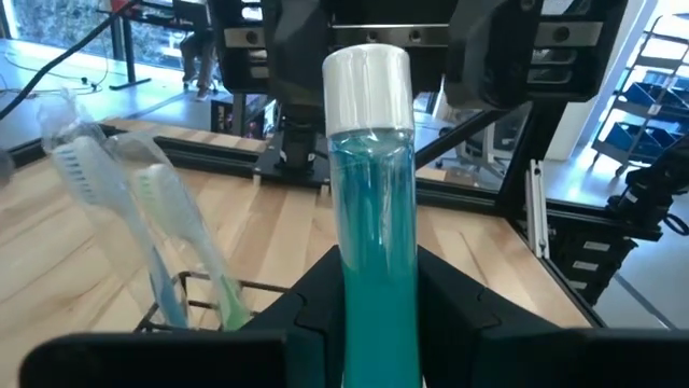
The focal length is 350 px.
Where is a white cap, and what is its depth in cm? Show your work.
Location: (367, 79)
Edge pixels: (324, 92), (411, 84)
Size in pixels = √((411 - 324)² + (92 - 84)²) = 87 px
Actual size ≈ 2.2 cm
Depth = focal length × actual size / size in pixels = 350 × 2.2 / 87 = 8.9 cm
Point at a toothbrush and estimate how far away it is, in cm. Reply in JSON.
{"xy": [92, 174], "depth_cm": 13.0}
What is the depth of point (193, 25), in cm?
345.4
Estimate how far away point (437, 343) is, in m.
0.078
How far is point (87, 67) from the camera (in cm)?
374.0
